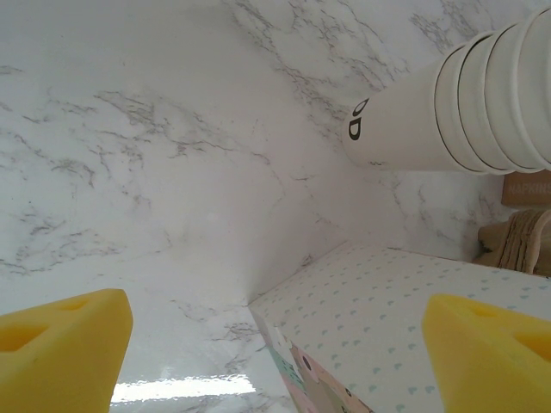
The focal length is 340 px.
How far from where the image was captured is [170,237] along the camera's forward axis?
24.4 cm

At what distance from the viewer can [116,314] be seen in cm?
8.8

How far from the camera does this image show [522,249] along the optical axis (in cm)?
32.7

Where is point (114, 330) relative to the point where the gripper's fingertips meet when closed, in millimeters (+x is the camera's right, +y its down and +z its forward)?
(-43, 3, -8)

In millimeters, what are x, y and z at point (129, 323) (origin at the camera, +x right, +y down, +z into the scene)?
(-42, 34, 96)

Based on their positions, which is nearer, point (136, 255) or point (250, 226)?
point (136, 255)

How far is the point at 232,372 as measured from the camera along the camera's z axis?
0.869 ft

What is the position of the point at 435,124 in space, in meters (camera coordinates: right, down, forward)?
(0.099, -0.050, 0.205)

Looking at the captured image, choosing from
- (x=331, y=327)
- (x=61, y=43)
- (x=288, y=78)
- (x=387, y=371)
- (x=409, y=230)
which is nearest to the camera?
(x=387, y=371)

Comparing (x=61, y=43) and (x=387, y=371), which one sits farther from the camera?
(x=61, y=43)

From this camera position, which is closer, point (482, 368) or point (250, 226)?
point (482, 368)

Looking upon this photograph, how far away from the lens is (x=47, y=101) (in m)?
0.210

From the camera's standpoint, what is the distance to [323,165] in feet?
0.984

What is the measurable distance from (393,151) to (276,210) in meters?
0.103

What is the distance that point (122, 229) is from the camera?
23.0cm

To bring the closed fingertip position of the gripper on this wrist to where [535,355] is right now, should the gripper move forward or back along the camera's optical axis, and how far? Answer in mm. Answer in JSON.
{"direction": "back", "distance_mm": 34}

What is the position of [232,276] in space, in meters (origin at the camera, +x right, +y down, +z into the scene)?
(-0.032, 0.056, 0.265)

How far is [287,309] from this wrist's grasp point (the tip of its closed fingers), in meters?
0.145

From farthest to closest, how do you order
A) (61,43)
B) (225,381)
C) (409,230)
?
(409,230), (225,381), (61,43)

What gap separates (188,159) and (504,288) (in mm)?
210

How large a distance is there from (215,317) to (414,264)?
0.494 ft

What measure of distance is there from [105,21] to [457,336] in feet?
0.865

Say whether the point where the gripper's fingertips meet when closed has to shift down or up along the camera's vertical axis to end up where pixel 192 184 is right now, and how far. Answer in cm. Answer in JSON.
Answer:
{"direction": "up", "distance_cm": 4.6}

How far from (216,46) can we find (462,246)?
336 mm

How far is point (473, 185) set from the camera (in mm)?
390

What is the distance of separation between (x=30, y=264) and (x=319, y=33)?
0.285 m

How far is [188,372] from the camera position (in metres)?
0.250
